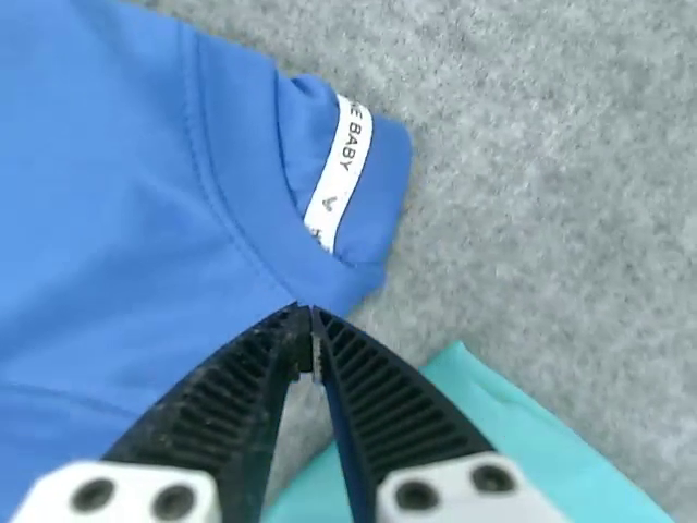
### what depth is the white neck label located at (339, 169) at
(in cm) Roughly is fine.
16 centimeters.

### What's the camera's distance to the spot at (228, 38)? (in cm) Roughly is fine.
14 centimeters.

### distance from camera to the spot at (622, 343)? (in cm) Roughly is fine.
20 centimeters.

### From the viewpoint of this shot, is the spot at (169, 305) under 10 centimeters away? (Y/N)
N.

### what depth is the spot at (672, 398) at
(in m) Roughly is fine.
0.21 meters.

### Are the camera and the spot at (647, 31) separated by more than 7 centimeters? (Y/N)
Y.

